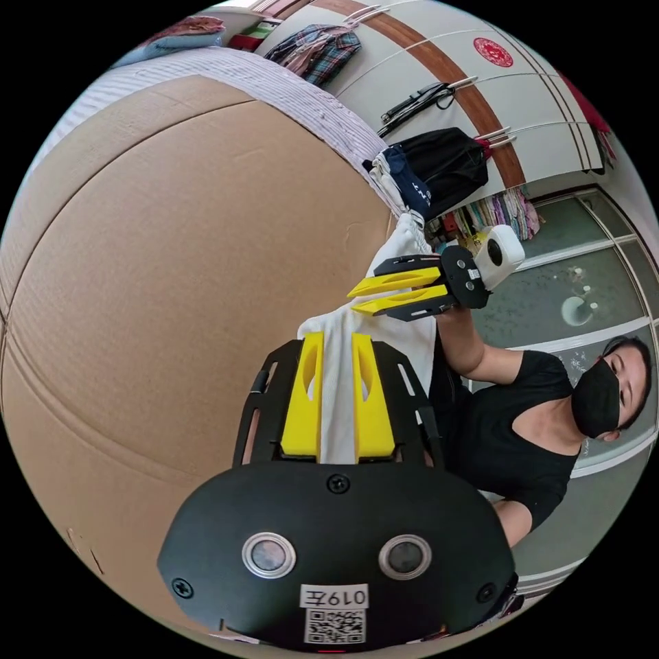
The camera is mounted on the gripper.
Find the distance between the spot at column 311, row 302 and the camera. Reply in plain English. It's 28.7 centimetres away.
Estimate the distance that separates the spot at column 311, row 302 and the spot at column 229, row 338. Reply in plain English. Close to 13.0 centimetres.
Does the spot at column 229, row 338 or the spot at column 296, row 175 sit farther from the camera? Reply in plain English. Probably the spot at column 296, row 175.
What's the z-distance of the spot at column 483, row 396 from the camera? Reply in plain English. It's roughly 49.1 centimetres from the lens.
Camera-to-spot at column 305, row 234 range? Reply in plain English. It's roughly 30.4 centimetres from the lens.
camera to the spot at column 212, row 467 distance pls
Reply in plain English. The depth is 17.1 centimetres.
